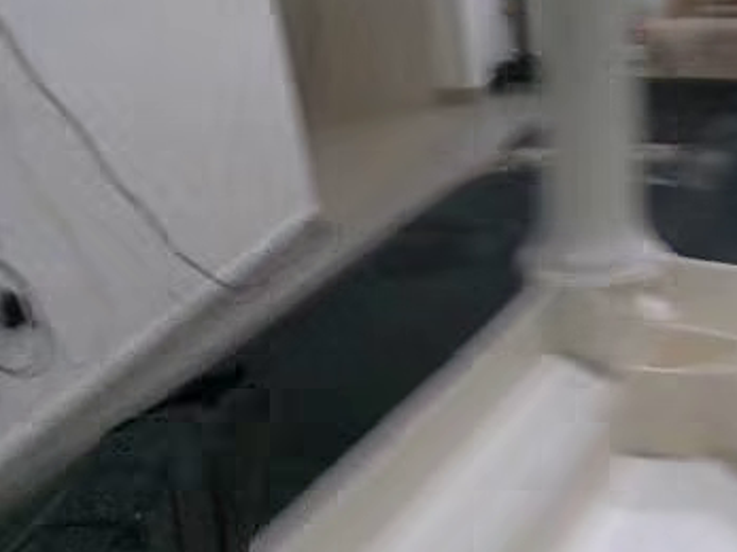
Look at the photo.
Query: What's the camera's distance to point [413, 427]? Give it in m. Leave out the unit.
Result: 0.220
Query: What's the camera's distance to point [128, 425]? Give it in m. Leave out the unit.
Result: 0.089
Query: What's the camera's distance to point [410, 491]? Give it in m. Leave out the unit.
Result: 0.216
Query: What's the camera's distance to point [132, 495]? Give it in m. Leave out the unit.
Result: 0.074
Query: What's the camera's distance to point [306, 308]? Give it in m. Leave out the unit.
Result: 0.359
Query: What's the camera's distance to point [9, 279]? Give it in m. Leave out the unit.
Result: 1.474
